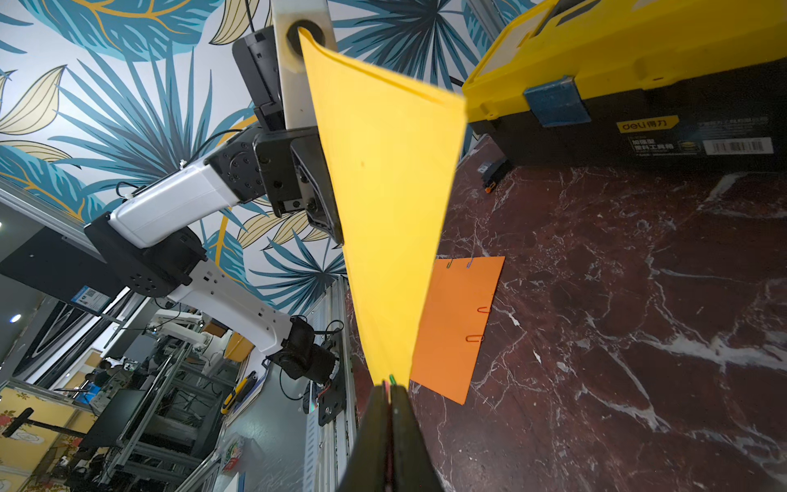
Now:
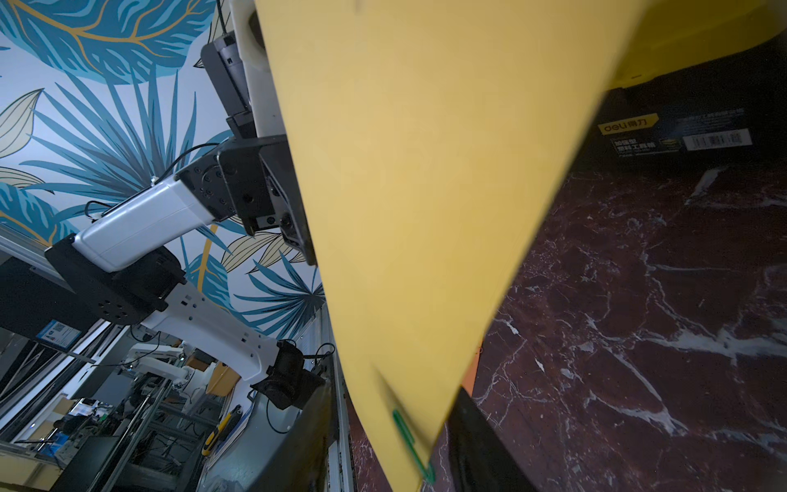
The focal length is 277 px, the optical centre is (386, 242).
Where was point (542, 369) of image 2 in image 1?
[539, 361]
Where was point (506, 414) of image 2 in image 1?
[502, 399]
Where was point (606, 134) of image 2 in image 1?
[624, 132]
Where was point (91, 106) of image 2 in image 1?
[112, 83]
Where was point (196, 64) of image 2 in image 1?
[211, 41]
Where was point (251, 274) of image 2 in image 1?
[265, 251]
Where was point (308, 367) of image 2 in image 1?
[318, 341]
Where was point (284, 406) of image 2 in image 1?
[297, 376]
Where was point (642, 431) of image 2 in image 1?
[627, 425]
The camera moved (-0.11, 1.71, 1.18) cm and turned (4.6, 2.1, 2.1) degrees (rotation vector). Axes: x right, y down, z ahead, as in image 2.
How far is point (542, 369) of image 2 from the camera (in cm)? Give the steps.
In image 1: (539, 361)
Lens distortion: small, but non-square pixels can throw off triangulation
Estimated depth ~ 30.1 cm
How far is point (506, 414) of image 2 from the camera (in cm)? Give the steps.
In image 1: (502, 399)
Lens distortion: small, but non-square pixels can throw off triangulation
Estimated depth ~ 30.3 cm
